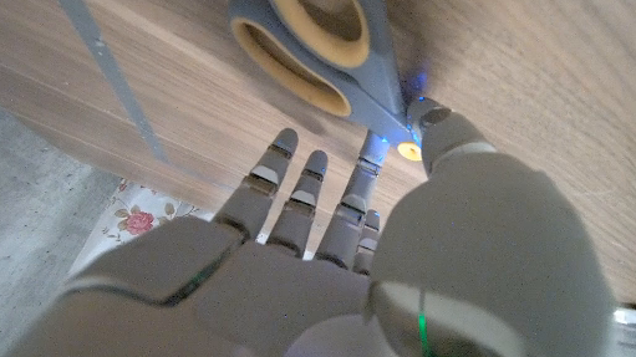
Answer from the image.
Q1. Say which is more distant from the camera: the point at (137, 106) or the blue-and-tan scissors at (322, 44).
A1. The point at (137, 106)

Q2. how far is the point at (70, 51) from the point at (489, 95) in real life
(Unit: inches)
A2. 11.3 in

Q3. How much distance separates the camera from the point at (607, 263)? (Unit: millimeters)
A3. 215 mm

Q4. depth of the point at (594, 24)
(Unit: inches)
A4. 3.3 in

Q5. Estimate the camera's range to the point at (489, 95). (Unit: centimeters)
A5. 12.3 cm

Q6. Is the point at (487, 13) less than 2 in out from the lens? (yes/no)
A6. No

